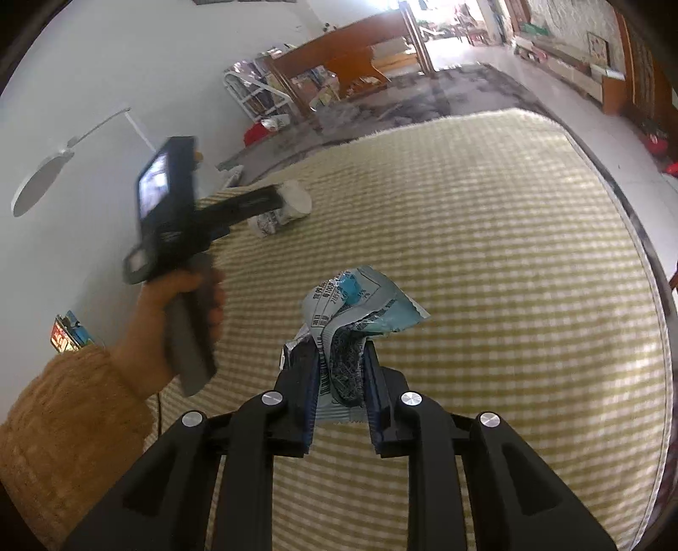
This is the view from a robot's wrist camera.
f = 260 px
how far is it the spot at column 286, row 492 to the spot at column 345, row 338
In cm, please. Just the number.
15.8
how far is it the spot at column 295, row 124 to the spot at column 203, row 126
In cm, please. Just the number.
46.2
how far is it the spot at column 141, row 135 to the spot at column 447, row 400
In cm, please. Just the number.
78.7
